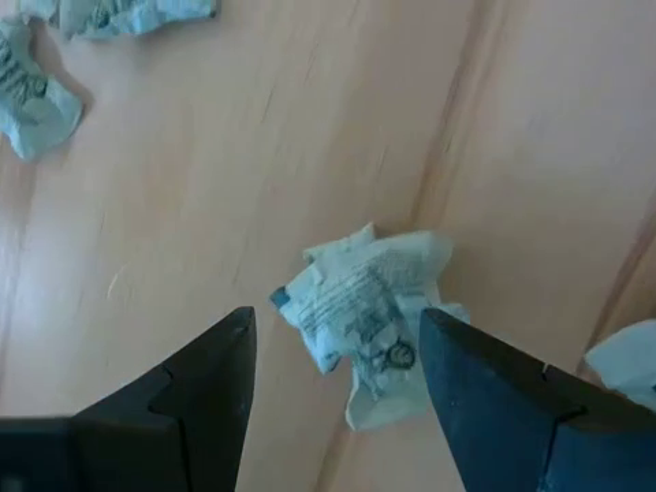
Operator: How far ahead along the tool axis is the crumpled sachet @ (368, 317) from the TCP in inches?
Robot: 0.4 inches
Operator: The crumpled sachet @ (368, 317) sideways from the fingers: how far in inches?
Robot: 0.3 inches to the right
